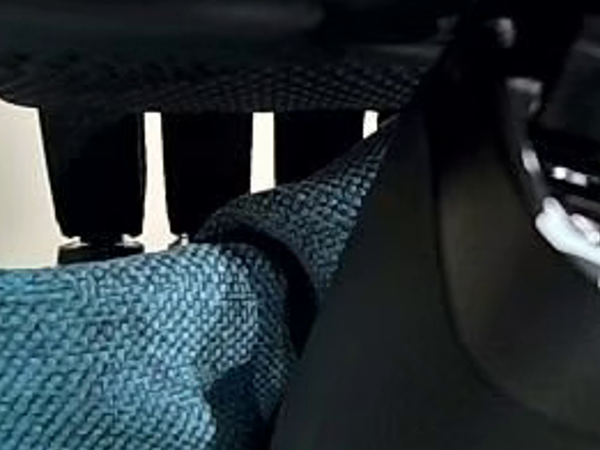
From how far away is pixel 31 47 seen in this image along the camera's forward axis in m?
0.071

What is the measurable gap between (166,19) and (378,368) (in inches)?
1.70

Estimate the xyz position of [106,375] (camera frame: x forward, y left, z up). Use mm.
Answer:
(78, 22, -17)

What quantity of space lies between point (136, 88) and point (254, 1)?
2.4 cm

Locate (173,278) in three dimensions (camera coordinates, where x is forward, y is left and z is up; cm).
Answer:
(8.0, 1.5, -0.6)

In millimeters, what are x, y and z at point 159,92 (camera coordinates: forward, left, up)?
(83, 17, 16)

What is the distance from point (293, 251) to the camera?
84 mm

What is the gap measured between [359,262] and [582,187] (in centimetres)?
2.5

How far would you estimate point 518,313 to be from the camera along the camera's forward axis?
65mm

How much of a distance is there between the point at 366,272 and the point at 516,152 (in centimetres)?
2.3

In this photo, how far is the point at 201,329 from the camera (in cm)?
8.0

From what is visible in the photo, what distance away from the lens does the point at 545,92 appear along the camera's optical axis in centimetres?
6.4

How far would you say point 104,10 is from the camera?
65 mm

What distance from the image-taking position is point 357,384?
0.080 metres

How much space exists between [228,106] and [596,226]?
0.044m

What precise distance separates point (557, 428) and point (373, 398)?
20 mm

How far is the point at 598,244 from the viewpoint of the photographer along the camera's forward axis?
6.2cm

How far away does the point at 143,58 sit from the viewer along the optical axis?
7.4cm
